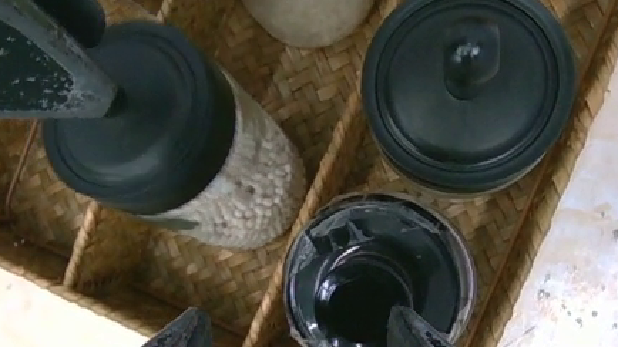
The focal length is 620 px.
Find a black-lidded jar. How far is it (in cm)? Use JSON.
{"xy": [467, 77], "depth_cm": 14.5}
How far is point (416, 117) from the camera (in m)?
0.181
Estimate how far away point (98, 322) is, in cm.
32.8
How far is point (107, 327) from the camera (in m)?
0.327
